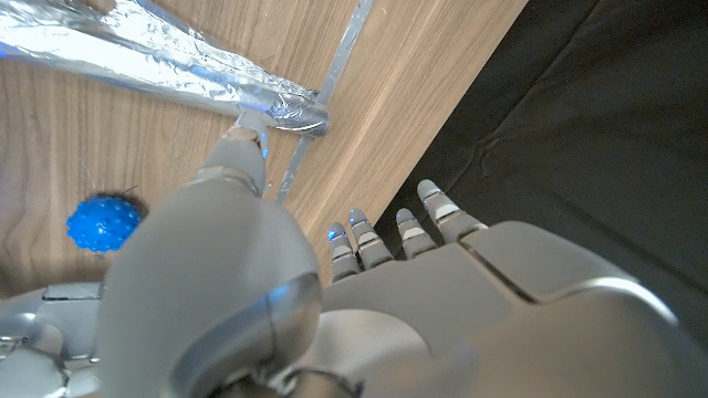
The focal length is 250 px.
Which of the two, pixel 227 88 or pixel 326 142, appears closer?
pixel 227 88

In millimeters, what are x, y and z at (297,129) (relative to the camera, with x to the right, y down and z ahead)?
(-66, -88, 313)

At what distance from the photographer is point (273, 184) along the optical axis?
1.303 ft

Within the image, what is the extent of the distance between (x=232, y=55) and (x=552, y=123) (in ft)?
1.458

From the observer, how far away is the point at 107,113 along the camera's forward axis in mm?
253

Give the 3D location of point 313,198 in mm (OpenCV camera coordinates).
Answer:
(-65, -12, 455)

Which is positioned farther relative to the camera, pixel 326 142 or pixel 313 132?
pixel 326 142

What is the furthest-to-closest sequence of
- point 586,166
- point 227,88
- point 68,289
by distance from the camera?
point 586,166, point 68,289, point 227,88

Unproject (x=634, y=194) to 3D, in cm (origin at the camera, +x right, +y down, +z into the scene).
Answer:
(33.9, -1.3, 29.2)

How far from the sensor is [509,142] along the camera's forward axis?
41.6cm

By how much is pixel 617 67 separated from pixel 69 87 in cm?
62.7

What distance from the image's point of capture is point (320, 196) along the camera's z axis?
1.504 ft

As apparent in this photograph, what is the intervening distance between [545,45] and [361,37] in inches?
13.18

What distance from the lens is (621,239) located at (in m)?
0.297

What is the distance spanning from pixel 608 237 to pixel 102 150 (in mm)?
600

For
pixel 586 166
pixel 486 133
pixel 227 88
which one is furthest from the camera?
pixel 486 133

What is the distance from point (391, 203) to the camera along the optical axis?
59.9 centimetres

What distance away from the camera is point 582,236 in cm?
32.3

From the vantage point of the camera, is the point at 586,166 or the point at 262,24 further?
the point at 586,166

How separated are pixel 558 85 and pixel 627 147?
132 millimetres

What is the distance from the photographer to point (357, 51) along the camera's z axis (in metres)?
0.329

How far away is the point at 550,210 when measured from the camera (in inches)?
13.90

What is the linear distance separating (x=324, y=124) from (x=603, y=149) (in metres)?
0.363
